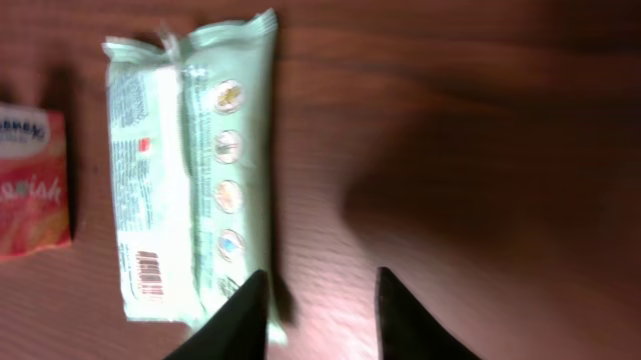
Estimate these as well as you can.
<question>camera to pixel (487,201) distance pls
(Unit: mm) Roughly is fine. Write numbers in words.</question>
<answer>one hundred fifteen millimetres</answer>
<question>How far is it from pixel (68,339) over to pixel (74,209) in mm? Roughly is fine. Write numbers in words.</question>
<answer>seventy-seven millimetres</answer>
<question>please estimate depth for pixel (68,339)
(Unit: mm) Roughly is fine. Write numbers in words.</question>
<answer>one hundred eighty-six millimetres</answer>
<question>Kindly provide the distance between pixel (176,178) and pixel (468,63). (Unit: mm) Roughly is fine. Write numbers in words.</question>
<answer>one hundred nineteen millimetres</answer>
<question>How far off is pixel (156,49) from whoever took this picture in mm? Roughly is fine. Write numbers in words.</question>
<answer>one hundred fifty-three millimetres</answer>
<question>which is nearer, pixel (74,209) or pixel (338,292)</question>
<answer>pixel (338,292)</answer>
